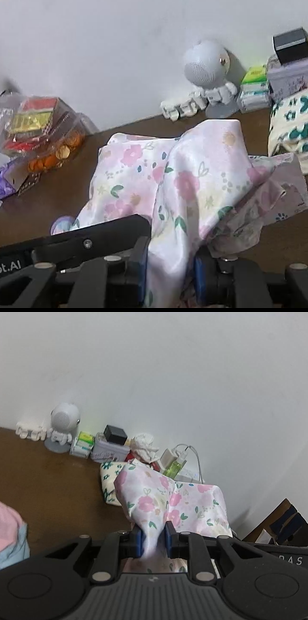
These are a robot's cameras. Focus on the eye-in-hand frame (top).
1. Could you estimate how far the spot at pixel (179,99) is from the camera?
Depth: 25.7 inches.
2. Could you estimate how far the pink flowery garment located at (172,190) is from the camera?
Depth: 5.0 inches.
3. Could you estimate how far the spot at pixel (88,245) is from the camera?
Depth: 6.1 inches.
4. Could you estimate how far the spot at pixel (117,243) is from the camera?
Depth: 6.0 inches.
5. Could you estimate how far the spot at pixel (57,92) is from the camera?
Depth: 33.4 inches.
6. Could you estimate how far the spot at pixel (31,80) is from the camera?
Depth: 33.8 inches.
